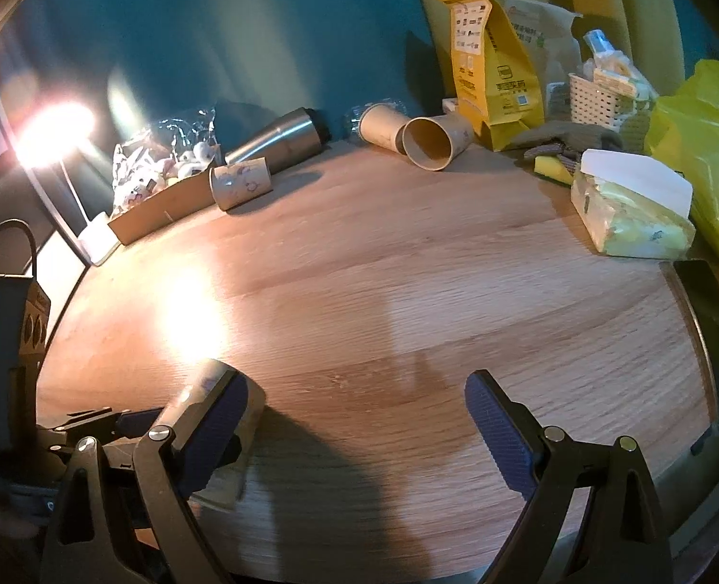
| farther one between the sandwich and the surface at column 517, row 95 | not in view |
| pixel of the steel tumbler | column 280, row 140 |
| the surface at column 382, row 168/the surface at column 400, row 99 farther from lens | the surface at column 400, row 99 |
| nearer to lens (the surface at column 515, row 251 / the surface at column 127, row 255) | the surface at column 515, row 251 |
